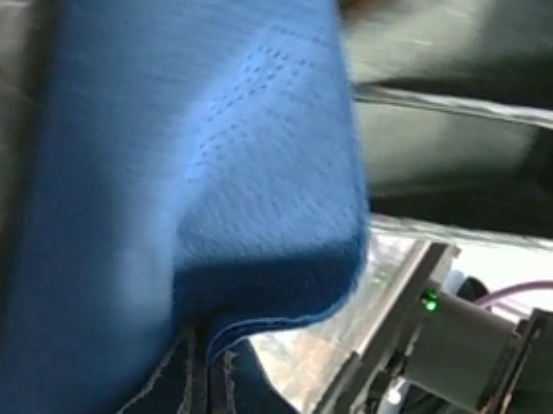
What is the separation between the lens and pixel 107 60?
0.310 ft

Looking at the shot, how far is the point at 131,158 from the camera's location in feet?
0.323

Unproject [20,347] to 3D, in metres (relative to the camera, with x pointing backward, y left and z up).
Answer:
(-0.107, 0.036, -0.020)

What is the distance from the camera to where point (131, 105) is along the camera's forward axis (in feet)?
0.316

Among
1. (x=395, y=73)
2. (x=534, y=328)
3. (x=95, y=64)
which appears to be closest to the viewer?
(x=95, y=64)

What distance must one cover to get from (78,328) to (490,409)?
1.325 ft

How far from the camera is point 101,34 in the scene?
9.4 cm

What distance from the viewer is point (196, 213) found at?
0.359ft

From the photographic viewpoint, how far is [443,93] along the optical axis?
0.118m

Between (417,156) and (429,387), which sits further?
(429,387)

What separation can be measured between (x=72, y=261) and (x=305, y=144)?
0.119 ft

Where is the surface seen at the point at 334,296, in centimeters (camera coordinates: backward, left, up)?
(-12.0, -0.9, -1.4)

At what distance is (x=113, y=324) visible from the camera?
0.104m

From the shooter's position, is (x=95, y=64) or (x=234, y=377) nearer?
(x=95, y=64)

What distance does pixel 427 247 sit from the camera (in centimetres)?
51.8

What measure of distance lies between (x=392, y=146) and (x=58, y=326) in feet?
0.193

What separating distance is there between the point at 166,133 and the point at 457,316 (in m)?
0.409

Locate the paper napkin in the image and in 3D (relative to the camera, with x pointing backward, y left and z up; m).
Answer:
(190, 103), at (-0.099, 0.011, 0.013)
